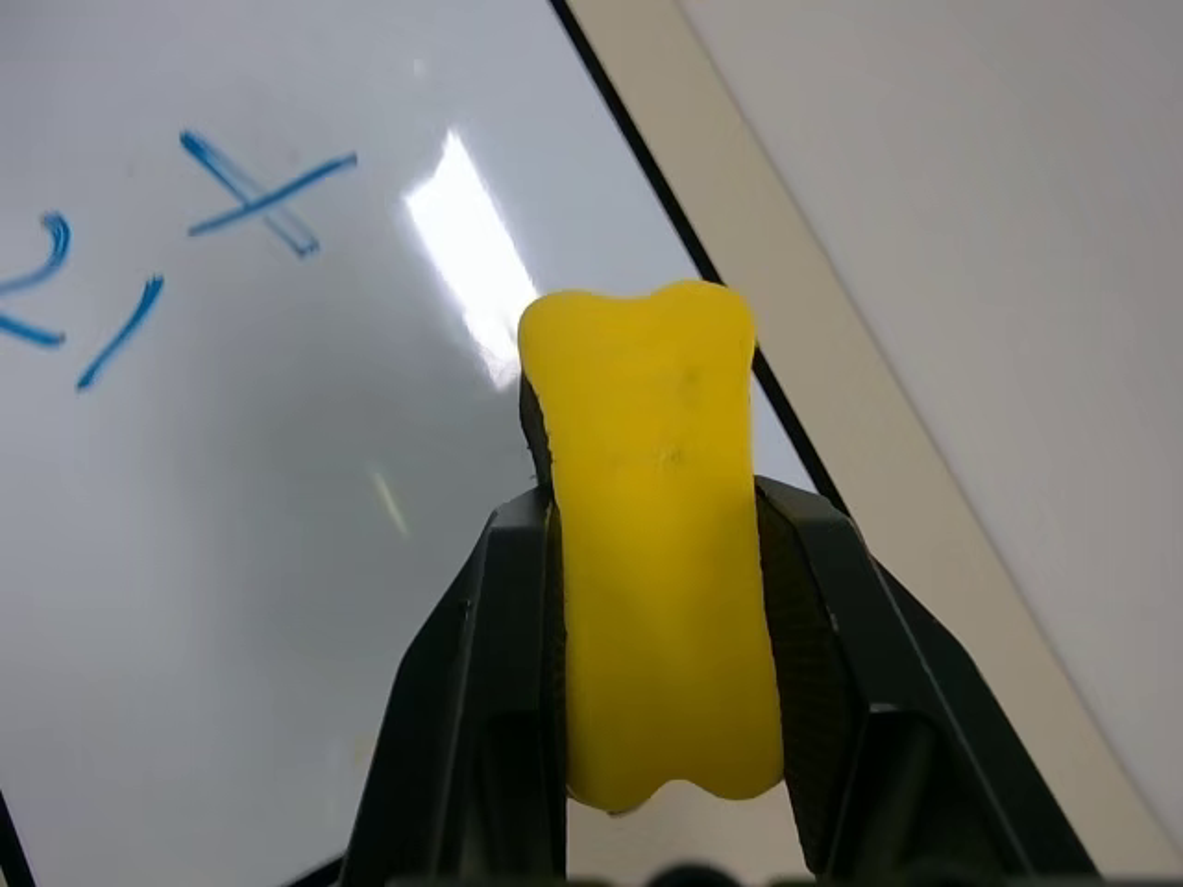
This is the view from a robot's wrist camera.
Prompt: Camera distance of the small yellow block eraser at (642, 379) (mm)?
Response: About 91 millimeters.

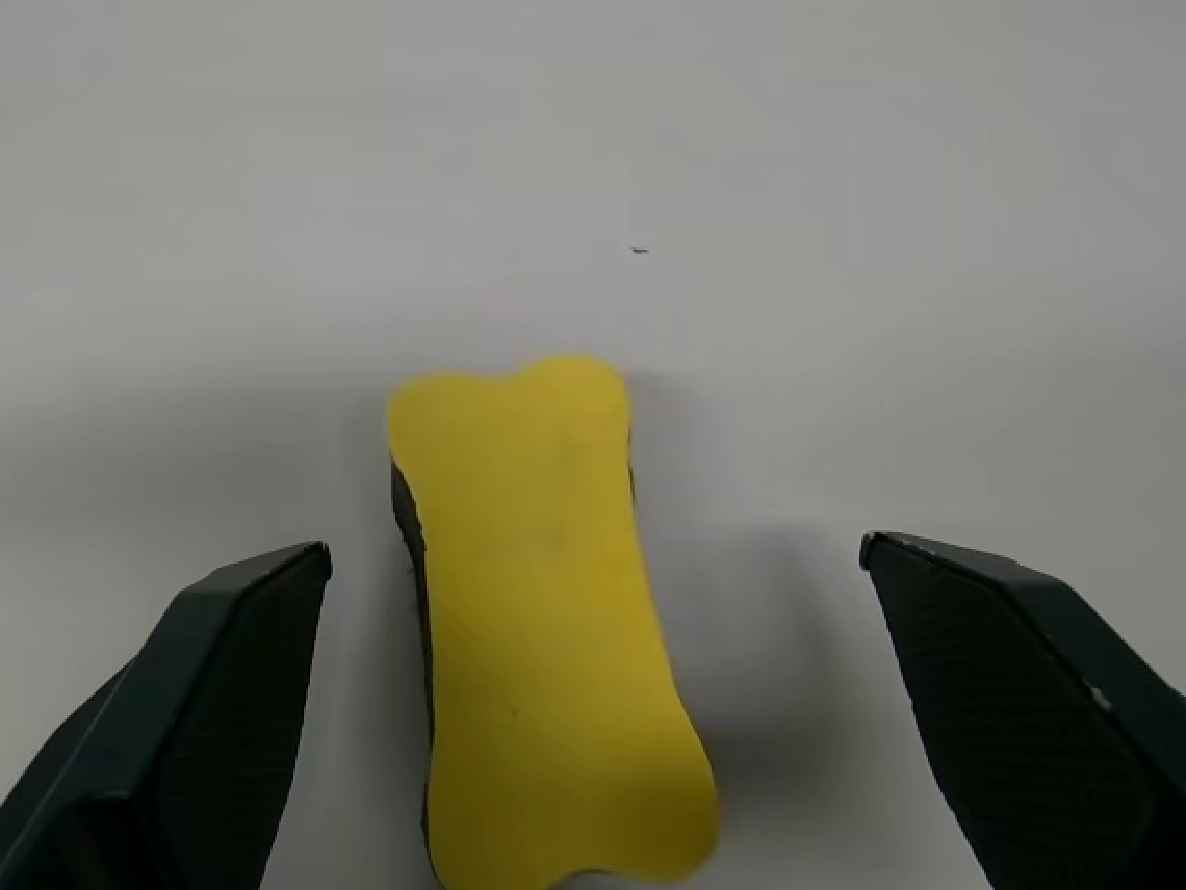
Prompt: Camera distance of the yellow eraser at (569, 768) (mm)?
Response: About 94 millimeters.

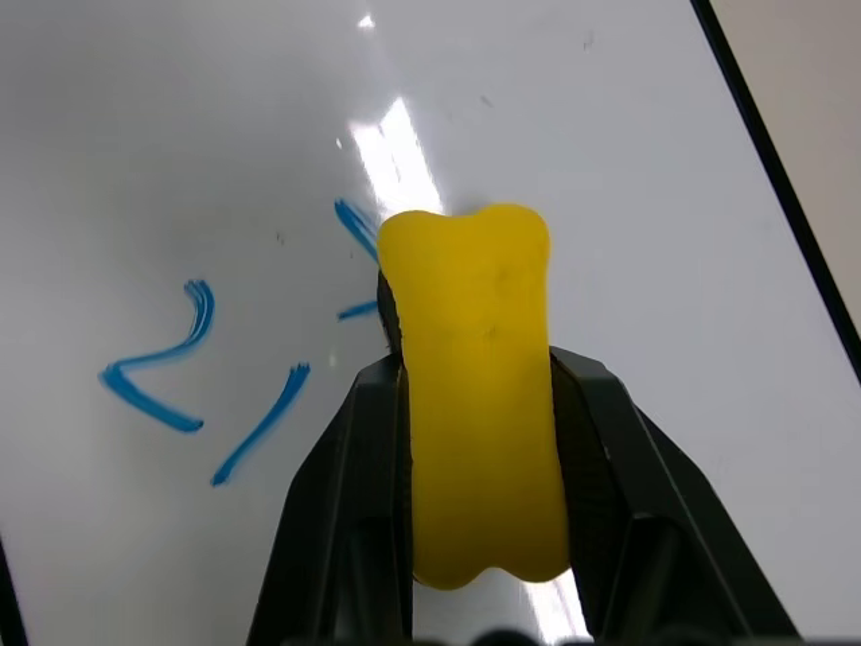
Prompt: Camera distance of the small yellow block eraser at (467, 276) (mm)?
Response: About 90 millimeters.

